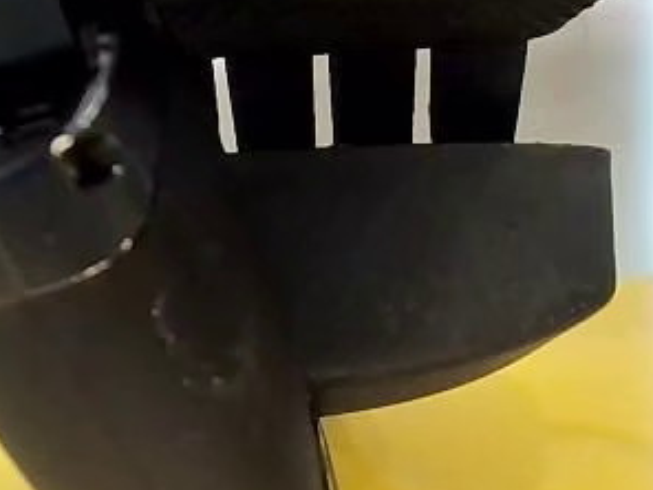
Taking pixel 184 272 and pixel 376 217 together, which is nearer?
pixel 184 272

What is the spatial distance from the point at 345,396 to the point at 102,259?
3.5cm

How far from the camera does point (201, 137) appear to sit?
60 mm

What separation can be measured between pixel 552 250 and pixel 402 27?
0.036 meters

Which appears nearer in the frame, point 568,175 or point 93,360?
point 93,360

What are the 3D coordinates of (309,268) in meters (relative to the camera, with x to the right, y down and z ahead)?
(-0.002, 0.003, 0.073)

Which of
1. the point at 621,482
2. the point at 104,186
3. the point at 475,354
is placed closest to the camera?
the point at 104,186

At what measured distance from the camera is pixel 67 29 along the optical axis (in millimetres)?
52

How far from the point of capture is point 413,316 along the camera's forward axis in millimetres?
76

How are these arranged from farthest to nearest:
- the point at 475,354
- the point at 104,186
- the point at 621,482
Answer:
the point at 621,482
the point at 475,354
the point at 104,186

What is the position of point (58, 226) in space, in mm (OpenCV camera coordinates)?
(-20, -1, 48)

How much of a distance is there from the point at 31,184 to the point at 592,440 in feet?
0.705

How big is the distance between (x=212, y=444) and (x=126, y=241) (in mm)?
21

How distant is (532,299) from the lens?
0.083 meters

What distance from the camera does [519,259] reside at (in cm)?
8.5

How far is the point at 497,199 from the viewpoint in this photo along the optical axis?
0.086 metres

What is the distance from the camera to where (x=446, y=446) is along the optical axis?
23.1cm

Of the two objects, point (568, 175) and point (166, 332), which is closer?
point (166, 332)

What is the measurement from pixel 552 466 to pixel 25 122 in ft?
0.656

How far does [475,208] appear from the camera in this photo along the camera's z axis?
8.5 cm

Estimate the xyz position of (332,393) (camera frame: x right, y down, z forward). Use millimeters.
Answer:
(1, 17, 73)

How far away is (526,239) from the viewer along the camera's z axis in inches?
3.41
